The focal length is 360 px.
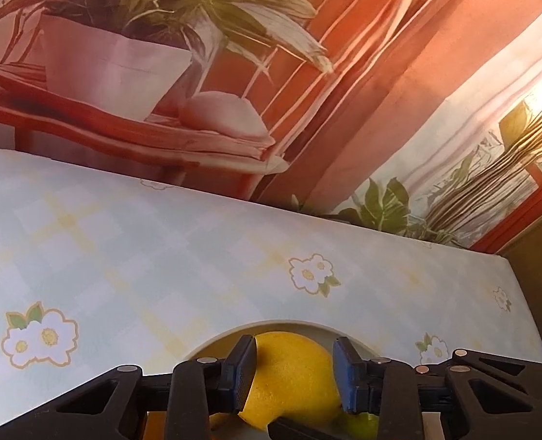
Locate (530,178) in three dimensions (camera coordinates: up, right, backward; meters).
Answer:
(0.074, 0.392, -0.450)

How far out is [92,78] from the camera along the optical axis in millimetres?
277

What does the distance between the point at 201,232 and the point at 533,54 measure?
1.237 feet

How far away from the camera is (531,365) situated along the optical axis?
0.473 feet

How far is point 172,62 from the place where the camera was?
278 mm

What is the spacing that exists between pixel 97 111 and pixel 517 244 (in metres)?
0.72

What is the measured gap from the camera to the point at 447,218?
528 millimetres

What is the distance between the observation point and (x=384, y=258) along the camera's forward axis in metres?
0.34

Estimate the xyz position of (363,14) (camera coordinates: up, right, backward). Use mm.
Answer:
(171, 72, -258)

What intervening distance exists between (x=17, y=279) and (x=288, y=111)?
0.891 ft

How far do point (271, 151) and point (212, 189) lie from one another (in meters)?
0.08

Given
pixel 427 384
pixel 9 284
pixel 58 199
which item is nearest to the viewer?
pixel 427 384

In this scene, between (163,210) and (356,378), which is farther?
(163,210)

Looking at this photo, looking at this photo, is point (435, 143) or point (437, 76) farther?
point (435, 143)

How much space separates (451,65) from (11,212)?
0.39m

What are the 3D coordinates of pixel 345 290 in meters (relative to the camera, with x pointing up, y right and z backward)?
(-0.057, 0.060, -0.285)

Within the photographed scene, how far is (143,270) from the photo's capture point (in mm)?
217

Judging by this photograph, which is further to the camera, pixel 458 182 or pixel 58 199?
pixel 458 182

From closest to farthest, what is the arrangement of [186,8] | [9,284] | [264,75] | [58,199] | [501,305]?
[9,284] → [58,199] → [186,8] → [264,75] → [501,305]

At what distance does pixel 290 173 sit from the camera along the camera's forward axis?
16.59 inches

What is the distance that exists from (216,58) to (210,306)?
0.650 ft

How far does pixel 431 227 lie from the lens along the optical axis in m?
0.54

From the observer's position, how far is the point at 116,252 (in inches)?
8.47
